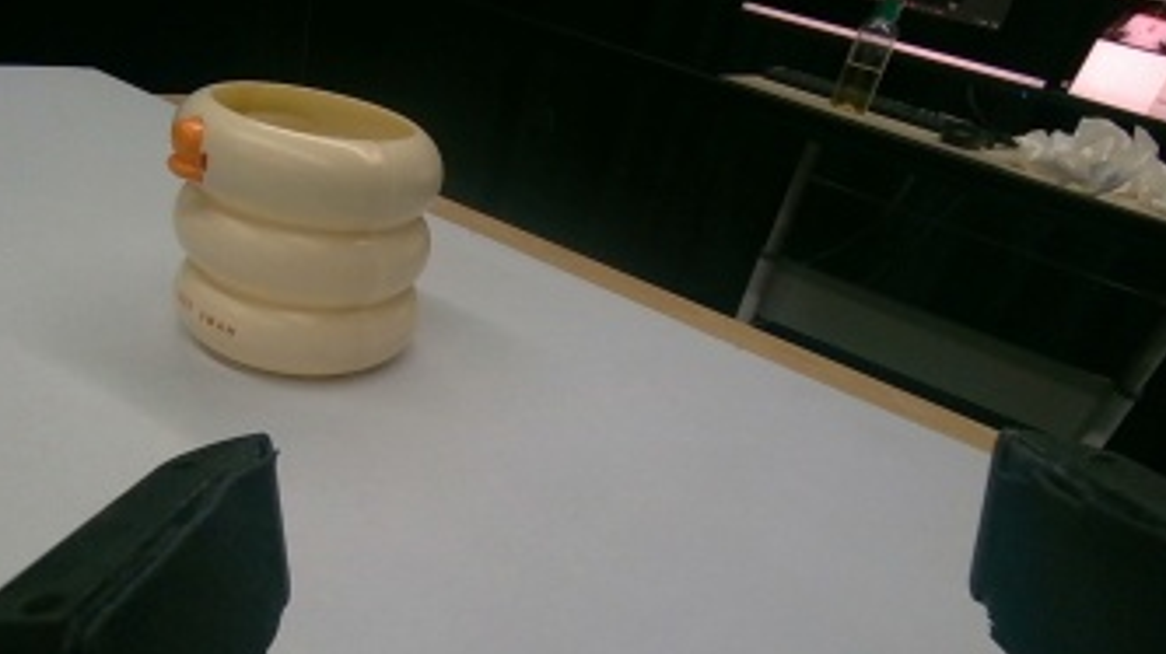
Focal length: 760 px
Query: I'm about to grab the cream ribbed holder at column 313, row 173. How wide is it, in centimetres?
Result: 9.7 centimetres
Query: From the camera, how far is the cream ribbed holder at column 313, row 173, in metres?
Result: The camera is 0.270 metres from the cream ribbed holder at column 313, row 173.
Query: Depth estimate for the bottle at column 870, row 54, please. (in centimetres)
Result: The depth is 125.1 centimetres.
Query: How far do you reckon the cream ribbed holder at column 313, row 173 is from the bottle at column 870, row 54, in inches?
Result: The distance is about 49.4 inches.
